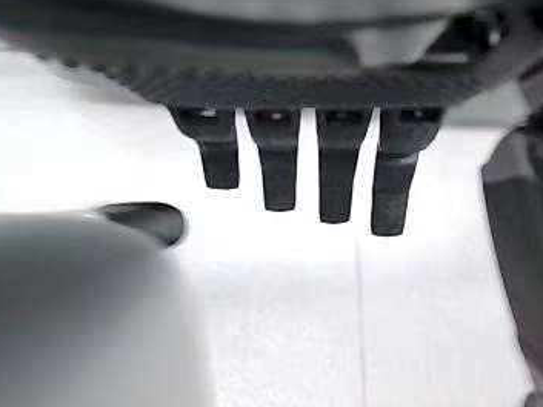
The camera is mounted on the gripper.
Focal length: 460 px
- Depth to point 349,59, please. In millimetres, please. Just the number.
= 62
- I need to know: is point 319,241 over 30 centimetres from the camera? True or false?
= True
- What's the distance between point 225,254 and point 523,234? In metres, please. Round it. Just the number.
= 0.52
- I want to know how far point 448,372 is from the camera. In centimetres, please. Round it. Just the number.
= 65
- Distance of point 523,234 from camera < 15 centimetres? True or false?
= True
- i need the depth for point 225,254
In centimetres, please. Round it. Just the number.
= 58
